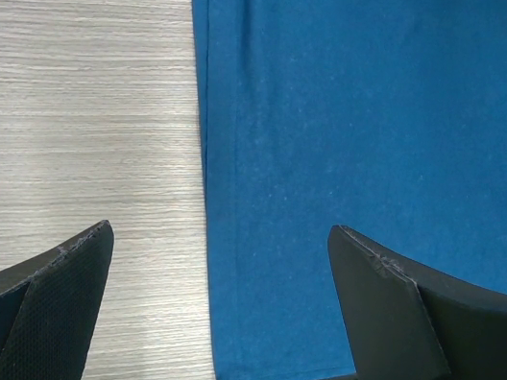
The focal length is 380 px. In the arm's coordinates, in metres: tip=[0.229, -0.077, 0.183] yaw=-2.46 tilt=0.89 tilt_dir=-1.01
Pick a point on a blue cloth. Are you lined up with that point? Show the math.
Blue cloth: pixel (369, 83)
Going straight down, the gripper lands at: (196, 208)
Error right in the picture ≈ 0.153 m
Error up in the picture ≈ 0.111 m
Picture right, in the arm's axes = (cos(yaw), sin(yaw)) = (cos(-2.46), sin(-2.46)) = (-0.777, -0.630)
Picture up, in the arm's axes = (-sin(yaw), cos(yaw)) = (0.630, -0.777)
Move = error right × picture right + error up × picture up = 0.153 × (-0.777, -0.630) + 0.111 × (0.630, -0.777) = (-0.049, -0.183) m
Goal = tip + move = (0.229, -0.077) + (-0.049, -0.183) = (0.180, -0.260) m
Distance to move = √((-0.049)² + (-0.183)²) = 0.189 m
Lined up (within 0.02 m)? 0.189 ≥ 0.02, so no
